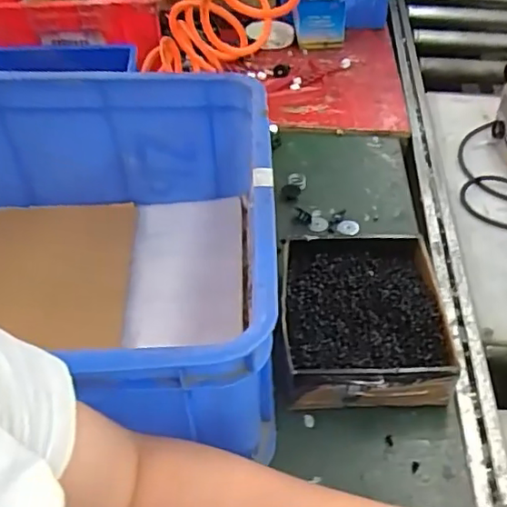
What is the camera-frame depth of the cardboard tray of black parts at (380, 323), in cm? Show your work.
Edge pixels: (280, 342), (455, 342)
Actual size across the view ≈ 19.3 cm
Size in pixels = 455 - 280 = 175 px
Focal length ≈ 580 px
Depth = focal length × actual size / size in pixels = 580 × 19.3 / 175 = 64.0 cm
